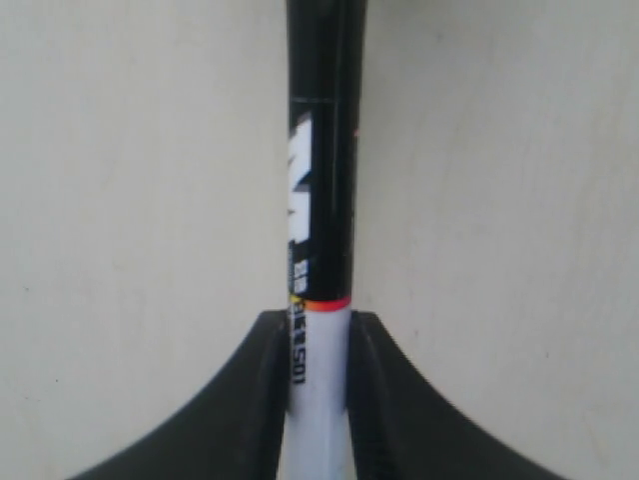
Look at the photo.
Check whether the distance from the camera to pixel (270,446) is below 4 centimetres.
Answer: No.
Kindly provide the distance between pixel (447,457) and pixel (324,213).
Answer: Approximately 4.4 centimetres.
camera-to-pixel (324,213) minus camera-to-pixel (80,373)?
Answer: Approximately -11.8 centimetres.
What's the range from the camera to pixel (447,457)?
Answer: Approximately 6.3 centimetres.
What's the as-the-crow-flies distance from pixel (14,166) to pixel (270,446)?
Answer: Approximately 14.3 centimetres.
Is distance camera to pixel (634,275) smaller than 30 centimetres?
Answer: Yes.
